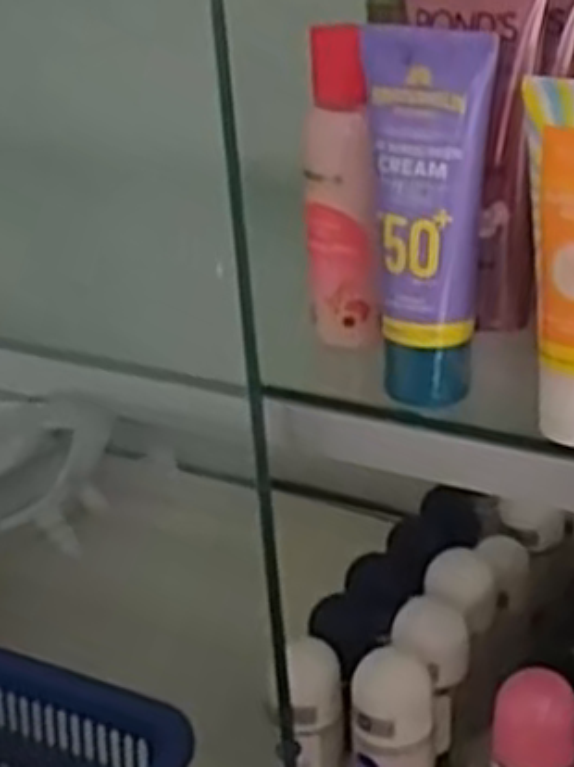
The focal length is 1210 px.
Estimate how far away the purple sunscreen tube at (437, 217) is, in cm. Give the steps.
Edges: (427, 29), (427, 409)
True size ≈ 13.9 cm
Apparent size = 409 - 29 = 380 px
Depth = focal length · true size / apparent size = 1210 · 13.9 / 380 = 44.3 cm
